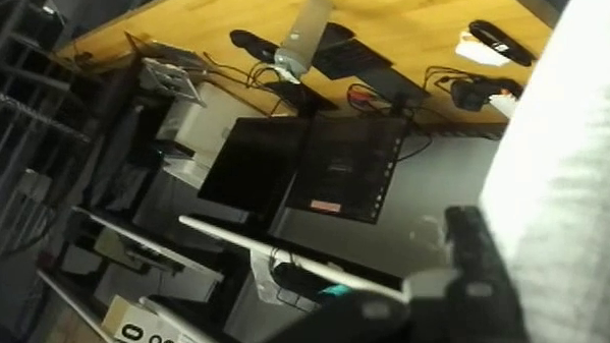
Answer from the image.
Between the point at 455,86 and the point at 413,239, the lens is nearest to the point at 455,86.
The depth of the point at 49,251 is 14.5 feet.
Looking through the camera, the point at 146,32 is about 9.6 feet away.
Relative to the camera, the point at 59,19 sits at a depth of 11.9 feet.
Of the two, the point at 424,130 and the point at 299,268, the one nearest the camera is the point at 299,268.
